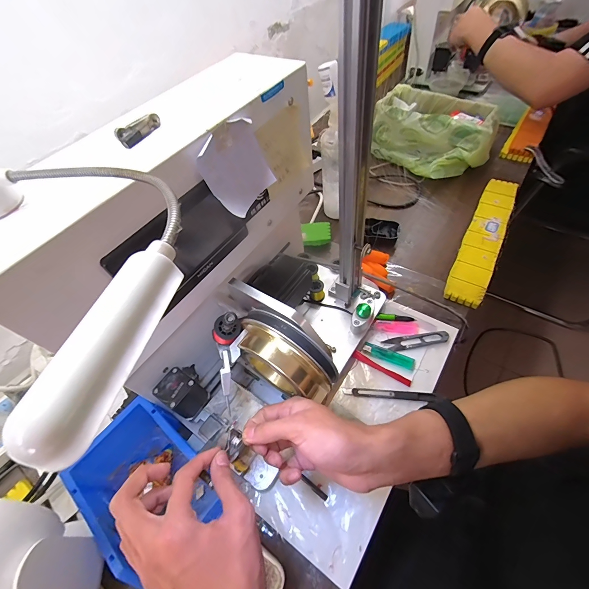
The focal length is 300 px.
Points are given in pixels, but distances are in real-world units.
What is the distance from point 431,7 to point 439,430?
1.065 metres

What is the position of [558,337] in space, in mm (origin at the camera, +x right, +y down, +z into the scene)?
(979, 161, 1119)

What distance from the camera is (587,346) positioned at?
1080 millimetres

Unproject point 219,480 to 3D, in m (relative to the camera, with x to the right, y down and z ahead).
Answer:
(-0.067, 0.165, 0.267)

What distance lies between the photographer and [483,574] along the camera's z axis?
0.375 meters

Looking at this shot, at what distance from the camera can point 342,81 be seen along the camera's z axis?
0.867 feet

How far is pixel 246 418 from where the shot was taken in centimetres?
42.3

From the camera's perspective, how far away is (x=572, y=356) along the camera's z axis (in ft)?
3.687

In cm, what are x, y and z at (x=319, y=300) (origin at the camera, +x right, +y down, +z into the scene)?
(4.3, 1.0, 52.5)

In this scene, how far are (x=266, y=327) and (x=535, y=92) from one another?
2.758 ft

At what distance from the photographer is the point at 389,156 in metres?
0.735

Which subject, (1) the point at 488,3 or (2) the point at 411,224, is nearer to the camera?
(2) the point at 411,224

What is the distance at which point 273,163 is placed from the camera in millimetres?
335

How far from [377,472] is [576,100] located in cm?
83.8

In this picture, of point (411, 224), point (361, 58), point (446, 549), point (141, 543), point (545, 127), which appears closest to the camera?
point (141, 543)

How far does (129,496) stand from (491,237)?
655 millimetres

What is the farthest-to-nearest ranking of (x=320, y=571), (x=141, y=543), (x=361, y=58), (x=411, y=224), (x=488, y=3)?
(x=488, y=3), (x=411, y=224), (x=320, y=571), (x=361, y=58), (x=141, y=543)

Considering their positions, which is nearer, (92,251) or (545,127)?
(92,251)

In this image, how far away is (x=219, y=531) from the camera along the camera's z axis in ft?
0.744

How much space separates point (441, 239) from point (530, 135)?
36.3 cm

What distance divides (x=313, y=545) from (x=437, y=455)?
0.204 metres

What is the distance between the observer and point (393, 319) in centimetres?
50.2
